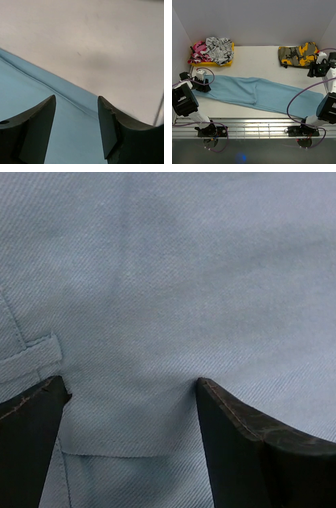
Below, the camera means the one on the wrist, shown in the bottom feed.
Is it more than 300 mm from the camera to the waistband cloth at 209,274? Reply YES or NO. NO.
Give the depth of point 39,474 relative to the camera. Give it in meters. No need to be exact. About 0.11 m.
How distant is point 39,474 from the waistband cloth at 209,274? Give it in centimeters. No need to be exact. About 11 cm.
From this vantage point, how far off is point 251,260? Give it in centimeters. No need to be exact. About 15 cm.
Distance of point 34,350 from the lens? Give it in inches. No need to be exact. About 5 in.
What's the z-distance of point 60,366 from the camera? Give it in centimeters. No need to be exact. About 14 cm.
